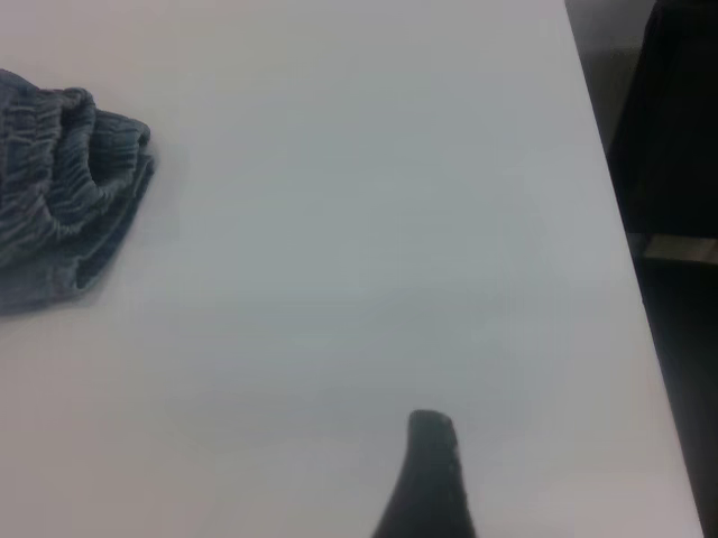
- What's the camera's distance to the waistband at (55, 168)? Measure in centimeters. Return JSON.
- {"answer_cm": 44.3}
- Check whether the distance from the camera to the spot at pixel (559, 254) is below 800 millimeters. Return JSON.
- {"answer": true}
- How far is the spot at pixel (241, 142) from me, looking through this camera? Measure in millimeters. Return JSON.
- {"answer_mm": 540}
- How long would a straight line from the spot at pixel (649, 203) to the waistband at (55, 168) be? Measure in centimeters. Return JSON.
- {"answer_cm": 70.5}
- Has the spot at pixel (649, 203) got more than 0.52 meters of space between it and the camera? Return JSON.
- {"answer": true}
